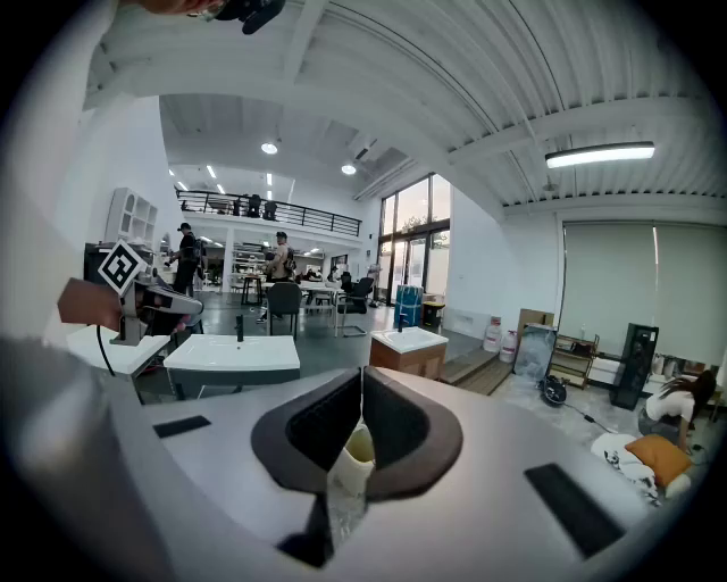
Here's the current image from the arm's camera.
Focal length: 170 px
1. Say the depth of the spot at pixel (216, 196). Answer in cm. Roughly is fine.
481
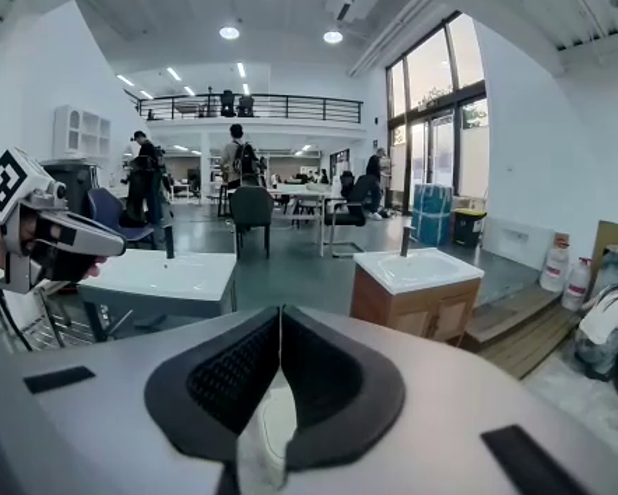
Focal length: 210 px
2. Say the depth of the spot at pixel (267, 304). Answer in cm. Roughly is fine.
152
